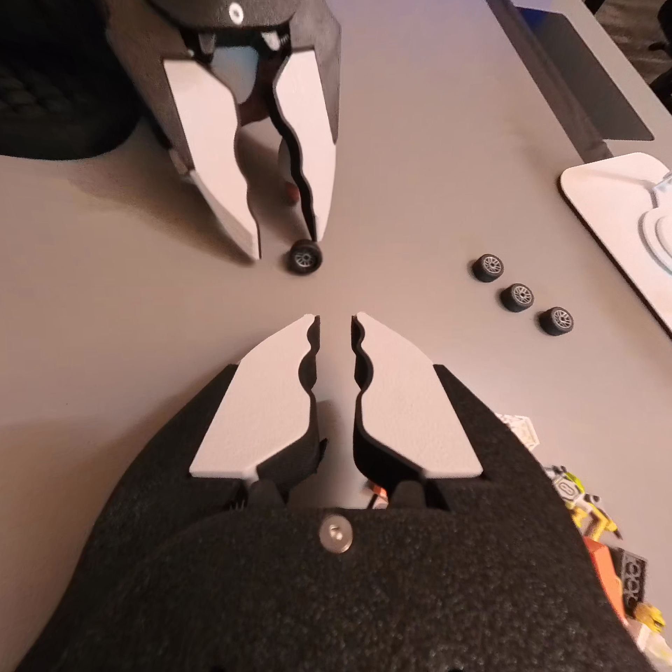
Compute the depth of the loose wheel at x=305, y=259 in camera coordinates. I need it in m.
Depth: 0.187 m.
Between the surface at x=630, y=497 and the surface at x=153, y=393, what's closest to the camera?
The surface at x=153, y=393 is nearer.
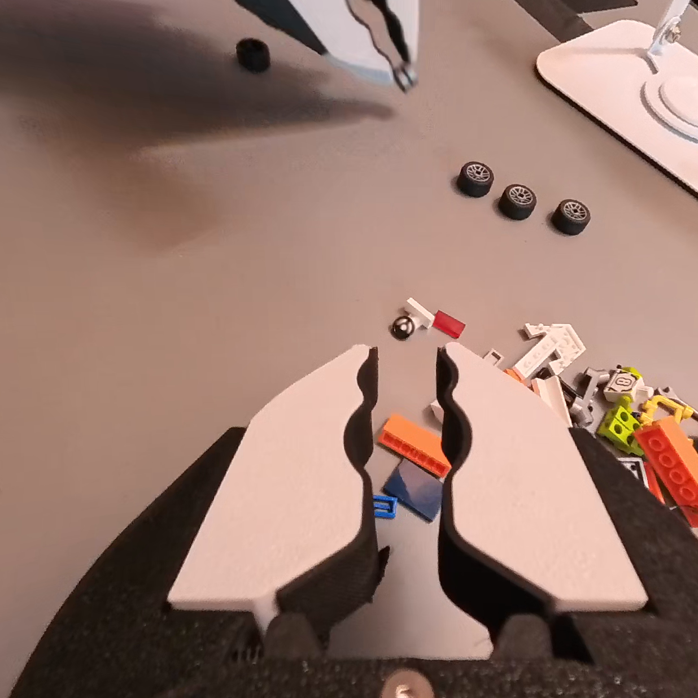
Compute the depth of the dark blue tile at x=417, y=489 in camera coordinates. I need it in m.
Depth: 0.182 m.
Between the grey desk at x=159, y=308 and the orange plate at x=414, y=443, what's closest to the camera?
The orange plate is nearer.
